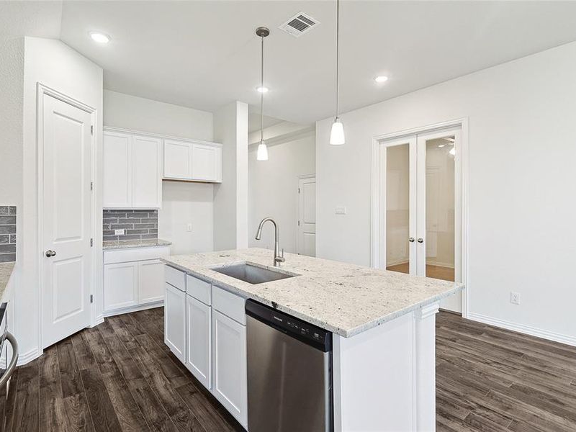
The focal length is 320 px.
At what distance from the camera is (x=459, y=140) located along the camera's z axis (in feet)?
12.8

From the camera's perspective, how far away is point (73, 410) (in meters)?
2.02

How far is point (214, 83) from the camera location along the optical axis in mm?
3937

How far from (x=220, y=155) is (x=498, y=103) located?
3.59 metres

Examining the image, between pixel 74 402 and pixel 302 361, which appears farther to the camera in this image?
pixel 74 402

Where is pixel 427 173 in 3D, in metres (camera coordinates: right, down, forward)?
(1.83, -0.57, 4.25)

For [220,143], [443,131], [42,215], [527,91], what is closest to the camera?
[42,215]

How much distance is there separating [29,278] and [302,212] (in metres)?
4.76

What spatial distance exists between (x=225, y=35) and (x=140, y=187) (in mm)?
2200

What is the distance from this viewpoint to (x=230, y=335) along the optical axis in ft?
6.24

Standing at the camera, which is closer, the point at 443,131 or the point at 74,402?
the point at 74,402

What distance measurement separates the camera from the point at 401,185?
14.9ft

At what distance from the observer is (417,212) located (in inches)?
171

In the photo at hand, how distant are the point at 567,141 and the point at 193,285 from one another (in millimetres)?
3667

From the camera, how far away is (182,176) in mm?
4447

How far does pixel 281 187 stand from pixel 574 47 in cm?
498

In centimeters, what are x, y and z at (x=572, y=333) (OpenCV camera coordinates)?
(269, 112, 310)

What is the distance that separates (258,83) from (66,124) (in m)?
2.17

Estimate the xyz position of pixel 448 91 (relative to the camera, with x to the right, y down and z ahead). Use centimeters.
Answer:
(195, -152, 392)

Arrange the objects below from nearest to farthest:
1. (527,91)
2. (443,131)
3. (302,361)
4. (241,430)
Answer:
(302,361)
(241,430)
(527,91)
(443,131)

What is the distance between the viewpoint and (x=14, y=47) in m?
2.52

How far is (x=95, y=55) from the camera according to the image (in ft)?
10.5

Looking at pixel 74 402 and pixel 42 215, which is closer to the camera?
pixel 74 402
